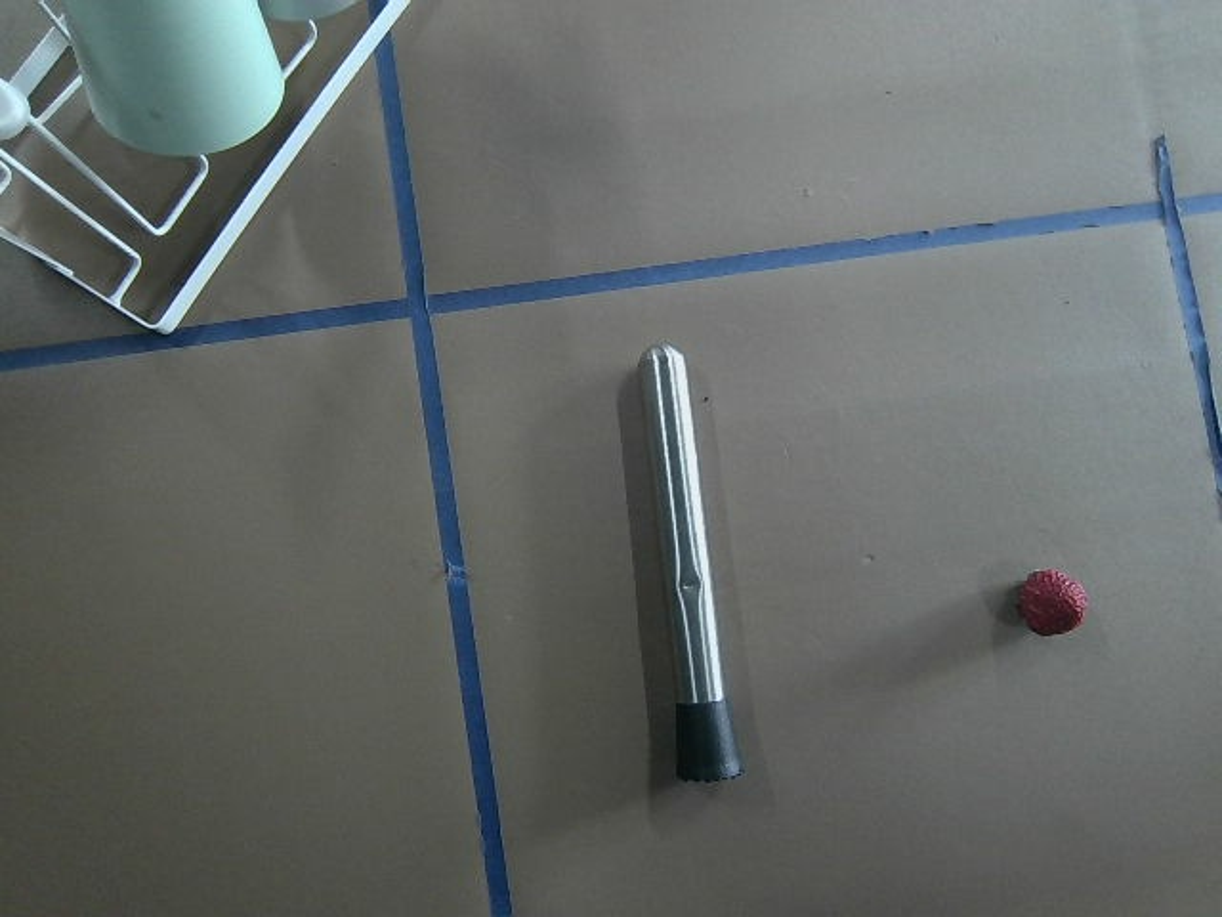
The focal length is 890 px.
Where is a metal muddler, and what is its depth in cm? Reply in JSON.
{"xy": [707, 744], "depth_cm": 41.3}
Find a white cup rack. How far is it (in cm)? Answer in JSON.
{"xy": [20, 119], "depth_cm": 28.2}
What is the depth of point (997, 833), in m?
0.440
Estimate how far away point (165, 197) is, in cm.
43.8
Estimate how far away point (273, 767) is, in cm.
42.1
